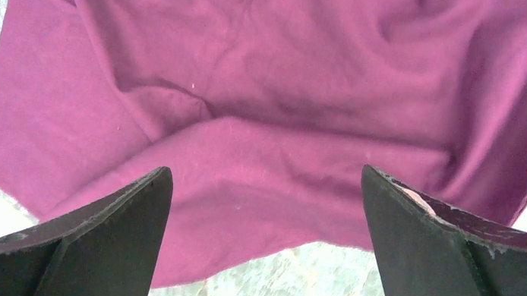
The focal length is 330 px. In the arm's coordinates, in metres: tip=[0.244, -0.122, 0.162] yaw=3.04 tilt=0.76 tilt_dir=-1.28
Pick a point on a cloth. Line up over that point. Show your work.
Cloth: at (307, 65)
Going straight down, the gripper lands at: (324, 120)
Error right in the picture ≈ -0.015 m
Error up in the picture ≈ 0.047 m
Picture right, in the arm's axes = (cos(yaw), sin(yaw)) = (cos(3.04), sin(3.04)) = (-0.995, 0.101)
Picture up, in the arm's axes = (-sin(yaw), cos(yaw)) = (-0.101, -0.995)
Move = error right * picture right + error up * picture up = -0.015 * (-0.995, 0.101) + 0.047 * (-0.101, -0.995) = (0.010, -0.048) m
Target = tip + move = (0.244, -0.122) + (0.010, -0.048) = (0.254, -0.170) m
Distance to move = sqrt(0.010^2 + (-0.048)^2) = 0.049 m
Lined up before the move (within 0.02 m)? 0.049 >= 0.02, so no
